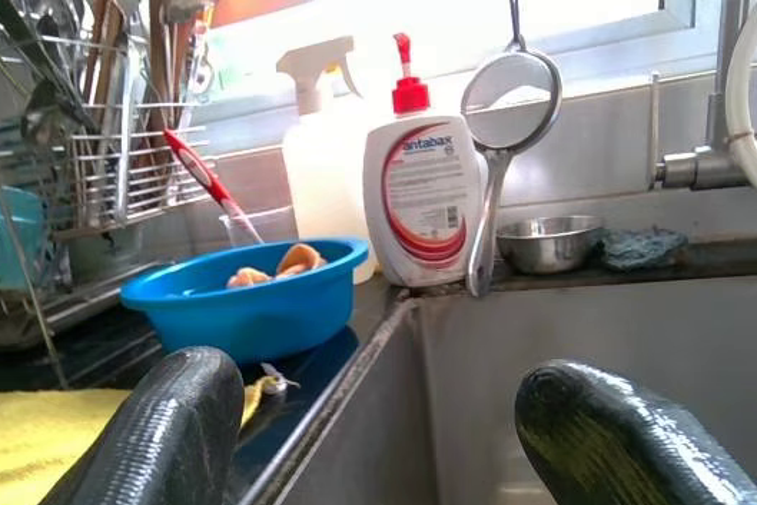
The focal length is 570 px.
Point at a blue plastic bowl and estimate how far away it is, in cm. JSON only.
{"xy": [246, 292], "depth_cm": 31.2}
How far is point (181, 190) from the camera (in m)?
0.485
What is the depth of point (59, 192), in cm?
41.4
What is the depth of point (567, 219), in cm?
47.0
